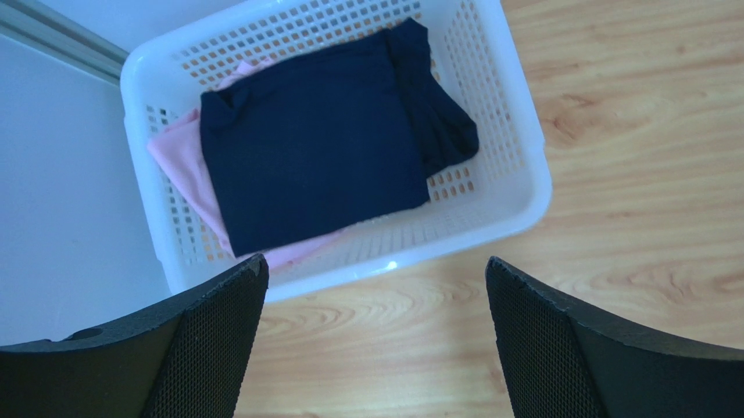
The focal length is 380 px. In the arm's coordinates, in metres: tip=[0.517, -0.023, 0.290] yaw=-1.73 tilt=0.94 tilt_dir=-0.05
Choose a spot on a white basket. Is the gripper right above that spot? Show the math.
White basket: pixel (532, 187)
Where the gripper would land: (405, 247)
Error right in the image ≈ 0.105 m
Error up in the image ≈ 0.052 m
Image right, in the arm's axes = (cos(yaw), sin(yaw)) = (cos(-1.73), sin(-1.73)) = (-0.159, -0.987)
Image up, in the arm's axes = (-sin(yaw), cos(yaw)) = (0.987, -0.159)
Move = error right * image right + error up * image up = 0.105 * (-0.159, -0.987) + 0.052 * (0.987, -0.159) = (0.035, -0.112) m
Target = tip + move = (0.517, -0.023) + (0.035, -0.112) = (0.552, -0.135) m
Distance to move = sqrt(0.035^2 + (-0.112)^2) = 0.117 m
Lined up (within 0.02 m)? 0.117 >= 0.02, so no
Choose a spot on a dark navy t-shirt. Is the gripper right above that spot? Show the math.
Dark navy t-shirt: pixel (314, 165)
Where the gripper would land: (405, 247)
Error right in the image ≈ -0.099 m
Error up in the image ≈ 0.082 m
Image right, in the arm's axes = (cos(yaw), sin(yaw)) = (cos(-1.73), sin(-1.73)) = (-0.159, -0.987)
Image up, in the arm's axes = (-sin(yaw), cos(yaw)) = (0.987, -0.159)
Move = error right * image right + error up * image up = -0.099 * (-0.159, -0.987) + 0.082 * (0.987, -0.159) = (0.097, 0.085) m
Target = tip + move = (0.517, -0.023) + (0.097, 0.085) = (0.614, 0.062) m
Distance to move = sqrt(0.097^2 + 0.085^2) = 0.129 m
Lined up (within 0.02 m)? 0.129 >= 0.02, so no
